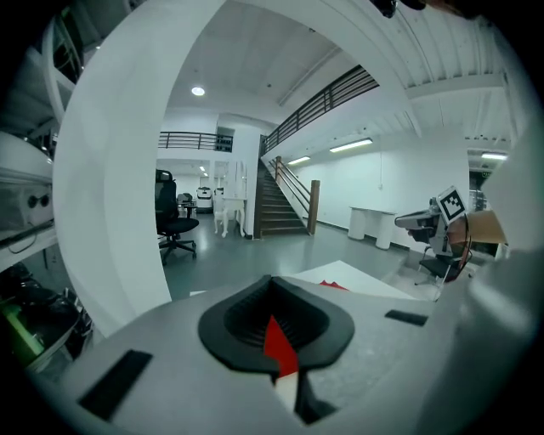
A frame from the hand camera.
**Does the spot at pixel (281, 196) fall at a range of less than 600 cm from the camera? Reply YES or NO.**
YES

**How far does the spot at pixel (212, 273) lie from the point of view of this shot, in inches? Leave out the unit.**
49.4

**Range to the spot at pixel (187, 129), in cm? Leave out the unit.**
451.9

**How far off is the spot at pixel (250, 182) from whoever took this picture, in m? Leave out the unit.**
2.358

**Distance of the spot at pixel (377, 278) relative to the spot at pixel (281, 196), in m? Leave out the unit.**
3.147

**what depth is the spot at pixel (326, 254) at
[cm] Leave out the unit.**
193.2

